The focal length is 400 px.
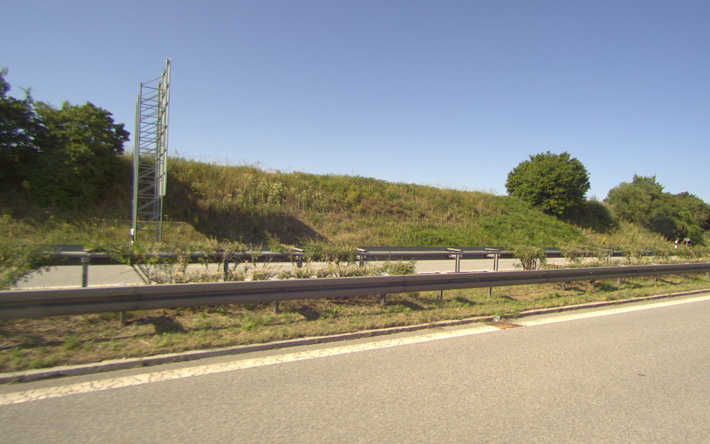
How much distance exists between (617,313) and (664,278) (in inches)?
247

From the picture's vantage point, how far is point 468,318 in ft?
22.5

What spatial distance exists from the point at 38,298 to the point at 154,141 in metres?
18.8

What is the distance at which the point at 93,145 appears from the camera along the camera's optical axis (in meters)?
19.9

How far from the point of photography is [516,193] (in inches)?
1769

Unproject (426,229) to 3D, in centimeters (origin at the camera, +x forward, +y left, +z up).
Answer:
(2934, -524, -55)

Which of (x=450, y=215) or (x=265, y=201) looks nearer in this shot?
(x=265, y=201)

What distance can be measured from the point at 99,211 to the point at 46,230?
8.32ft

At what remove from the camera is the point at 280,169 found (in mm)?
28335

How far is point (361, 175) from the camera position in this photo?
32931mm

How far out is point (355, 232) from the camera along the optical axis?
26619 millimetres

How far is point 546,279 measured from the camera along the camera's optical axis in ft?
29.1

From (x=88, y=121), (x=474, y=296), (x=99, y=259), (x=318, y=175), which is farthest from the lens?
(x=318, y=175)

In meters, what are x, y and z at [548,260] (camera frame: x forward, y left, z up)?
(10.34, -5.07, -0.97)

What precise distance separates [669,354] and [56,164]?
23729 millimetres

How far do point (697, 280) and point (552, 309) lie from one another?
324 inches

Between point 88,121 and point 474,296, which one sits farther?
point 88,121

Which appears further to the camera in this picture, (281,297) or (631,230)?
(631,230)

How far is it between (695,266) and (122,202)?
992 inches

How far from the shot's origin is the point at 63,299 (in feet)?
14.7

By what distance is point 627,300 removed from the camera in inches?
376

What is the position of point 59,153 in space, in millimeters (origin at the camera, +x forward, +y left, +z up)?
(19423, 14307, 3163)

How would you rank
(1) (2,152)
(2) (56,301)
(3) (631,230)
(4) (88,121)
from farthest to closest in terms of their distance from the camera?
1. (3) (631,230)
2. (4) (88,121)
3. (1) (2,152)
4. (2) (56,301)
